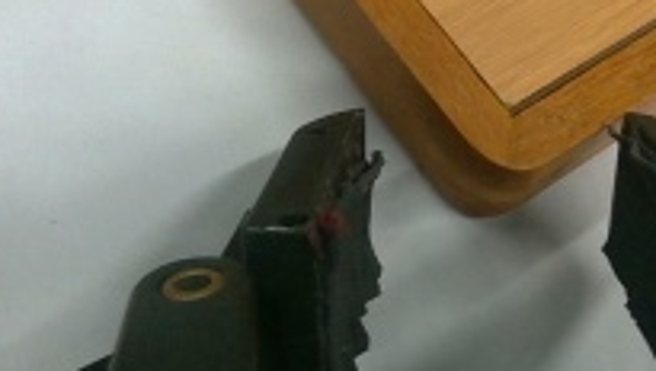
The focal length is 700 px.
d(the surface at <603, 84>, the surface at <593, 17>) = 0.5 inches
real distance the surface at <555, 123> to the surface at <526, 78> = 0.3 inches
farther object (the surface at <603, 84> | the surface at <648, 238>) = The surface at <603, 84>
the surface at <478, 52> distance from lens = 4.0 inches
